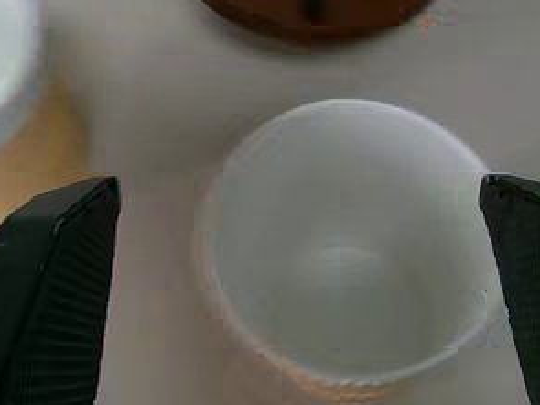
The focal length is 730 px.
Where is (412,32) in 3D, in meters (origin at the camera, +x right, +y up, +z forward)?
(0.059, 0.070, 0.297)

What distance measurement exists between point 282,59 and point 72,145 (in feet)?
0.31

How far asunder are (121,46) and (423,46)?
129 millimetres

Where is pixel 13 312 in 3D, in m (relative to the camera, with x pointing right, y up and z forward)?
(-0.023, -0.010, 0.066)

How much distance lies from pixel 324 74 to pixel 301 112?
9.8 centimetres

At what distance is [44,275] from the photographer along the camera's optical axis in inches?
2.76

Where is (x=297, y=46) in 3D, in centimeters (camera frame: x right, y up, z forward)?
(1.1, 6.6, 30.1)

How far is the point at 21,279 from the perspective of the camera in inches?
2.72

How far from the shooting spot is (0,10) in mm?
235

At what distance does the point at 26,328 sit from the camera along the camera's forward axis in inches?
2.56

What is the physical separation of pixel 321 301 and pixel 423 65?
0.348ft

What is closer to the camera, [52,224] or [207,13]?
[52,224]

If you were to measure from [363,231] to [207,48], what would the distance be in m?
0.11

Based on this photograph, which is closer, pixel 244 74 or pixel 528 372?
pixel 528 372

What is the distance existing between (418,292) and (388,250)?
1.7cm

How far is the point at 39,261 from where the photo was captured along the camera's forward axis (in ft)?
0.23

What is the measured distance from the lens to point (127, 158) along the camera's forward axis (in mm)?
290

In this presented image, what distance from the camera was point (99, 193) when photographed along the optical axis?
9.4 centimetres

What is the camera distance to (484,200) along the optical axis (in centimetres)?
10.8

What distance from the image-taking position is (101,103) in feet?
0.99
